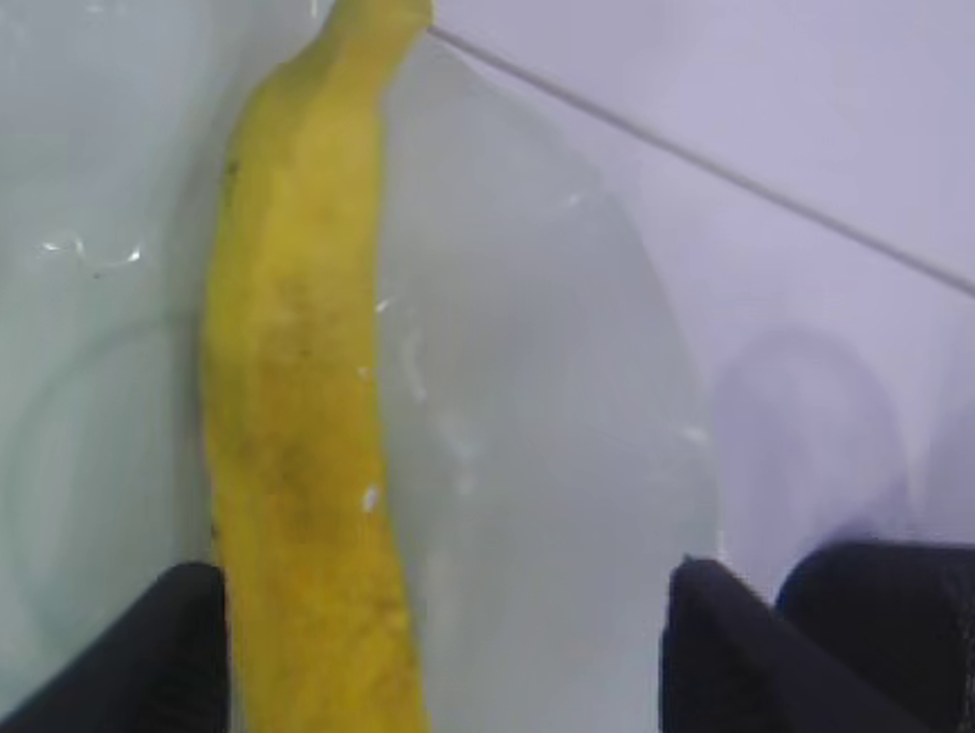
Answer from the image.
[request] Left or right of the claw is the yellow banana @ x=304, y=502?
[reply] Left.
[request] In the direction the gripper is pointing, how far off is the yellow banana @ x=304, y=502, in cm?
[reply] 11 cm.
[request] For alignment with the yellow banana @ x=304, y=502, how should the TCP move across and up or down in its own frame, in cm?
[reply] Left by 3 cm, down by 5 cm.
